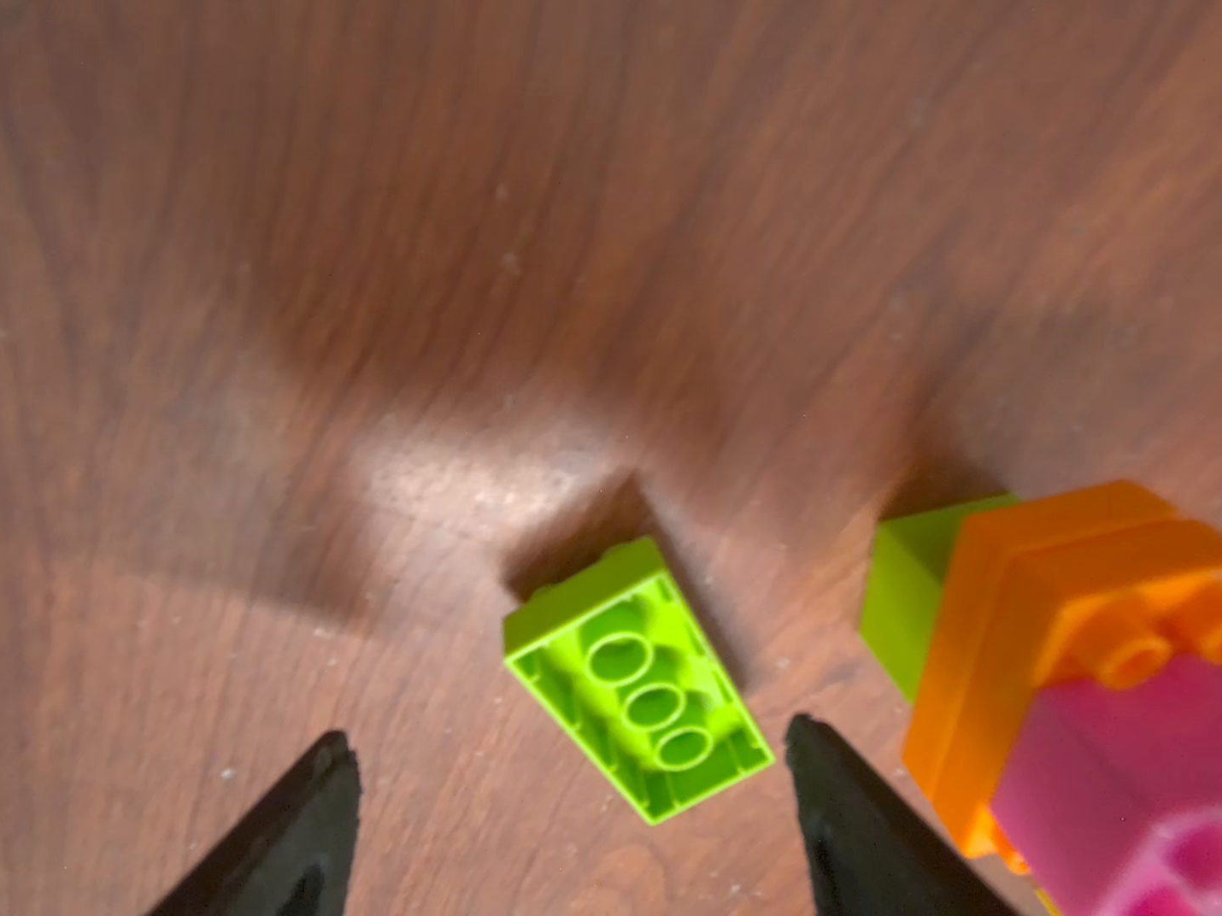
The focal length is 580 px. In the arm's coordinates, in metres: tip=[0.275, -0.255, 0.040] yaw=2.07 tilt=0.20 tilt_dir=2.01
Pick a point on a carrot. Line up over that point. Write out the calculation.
Carrot: at (1104, 672)
Where the gripper would land: (564, 657)
Error right in the image ≈ 0.071 m
Error up in the image ≈ 0.020 m, ignoring height (the point only appears below the landing spot because of the viewpoint)
Image right, in the arm's axes = (cos(yaw), sin(yaw)) = (cos(2.07), sin(2.07)) = (-0.479, 0.878)
Image up, in the arm's axes = (-sin(yaw), cos(yaw)) = (-0.878, -0.479)
Move = error right × image right + error up × image up = 0.071 × (-0.479, 0.878) + 0.020 × (-0.878, -0.479) = (-0.052, 0.053) m
Goal = tip + move = (0.275, -0.255) + (-0.052, 0.053) = (0.223, -0.202) m
Length of the move = √((-0.052)² + 0.053²) = 0.074 m
Already lined up (within 0.02 m)? 0.074 ≥ 0.02, so no
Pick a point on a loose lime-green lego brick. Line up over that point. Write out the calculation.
Loose lime-green lego brick: at (637, 679)
Where the gripper would land: (564, 657)
Error right in the image ≈ 0.015 m
Error up in the image ≈ -0.010 m
Image right, in the arm's axes = (cos(yaw), sin(yaw)) = (cos(2.07), sin(2.07)) = (-0.479, 0.878)
Image up, in the arm's axes = (-sin(yaw), cos(yaw)) = (-0.878, -0.479)
Move = error right × image right + error up × image up = 0.015 × (-0.479, 0.878) + (-0.010) × (-0.878, -0.479) = (0.002, 0.018) m
Goal = tip + move = (0.275, -0.255) + (0.002, 0.018) = (0.277, -0.237) m
Length of the move = √(0.002² + 0.018²) = 0.018 m
Already lined up (within 0.02 m)? 0.018 < 0.02, so yes
